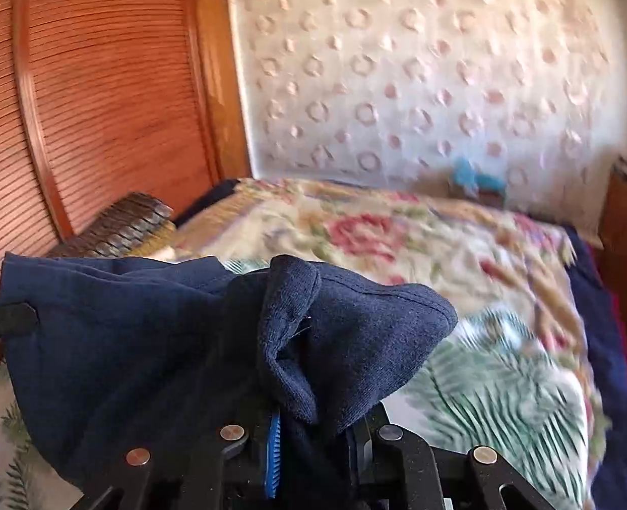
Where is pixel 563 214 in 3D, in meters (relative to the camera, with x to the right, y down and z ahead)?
(1.400, -0.289, 1.406)

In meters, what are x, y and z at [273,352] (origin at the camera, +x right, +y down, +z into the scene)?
(-0.012, 0.029, 0.092)

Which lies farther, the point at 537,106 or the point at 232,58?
the point at 232,58

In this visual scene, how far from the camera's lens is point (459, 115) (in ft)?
4.930

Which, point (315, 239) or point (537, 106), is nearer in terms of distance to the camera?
point (315, 239)

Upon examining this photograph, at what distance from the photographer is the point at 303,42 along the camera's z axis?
1644 mm

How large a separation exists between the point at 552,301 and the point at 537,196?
1.073 meters

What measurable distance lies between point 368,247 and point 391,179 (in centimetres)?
105.4

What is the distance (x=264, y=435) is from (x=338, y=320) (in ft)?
0.146

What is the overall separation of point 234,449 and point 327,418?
2.9 centimetres

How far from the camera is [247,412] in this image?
8.5 centimetres

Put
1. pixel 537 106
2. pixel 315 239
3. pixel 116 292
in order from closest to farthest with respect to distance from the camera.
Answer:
pixel 116 292
pixel 315 239
pixel 537 106

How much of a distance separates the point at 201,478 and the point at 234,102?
7.446 ft

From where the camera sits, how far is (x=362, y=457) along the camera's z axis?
7.0 cm

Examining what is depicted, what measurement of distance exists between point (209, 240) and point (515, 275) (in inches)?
37.06

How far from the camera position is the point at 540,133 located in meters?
1.309

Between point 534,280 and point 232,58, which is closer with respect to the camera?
point 534,280

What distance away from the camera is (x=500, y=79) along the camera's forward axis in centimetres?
129.2

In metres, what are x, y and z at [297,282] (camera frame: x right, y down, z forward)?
(-0.005, 0.009, 0.105)

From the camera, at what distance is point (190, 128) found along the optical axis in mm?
1201

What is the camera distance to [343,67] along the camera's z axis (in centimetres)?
164.2

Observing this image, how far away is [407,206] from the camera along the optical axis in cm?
116.7

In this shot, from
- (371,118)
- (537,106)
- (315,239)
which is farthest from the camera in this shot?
(371,118)
